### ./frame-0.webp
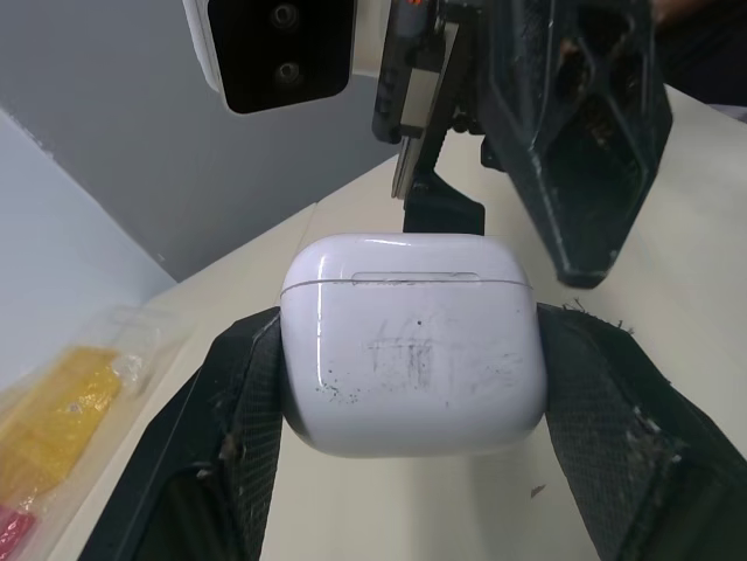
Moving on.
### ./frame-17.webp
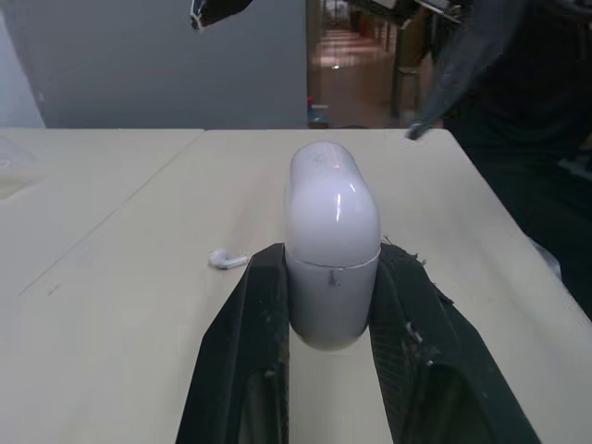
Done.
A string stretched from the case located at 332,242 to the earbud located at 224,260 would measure nine inches.
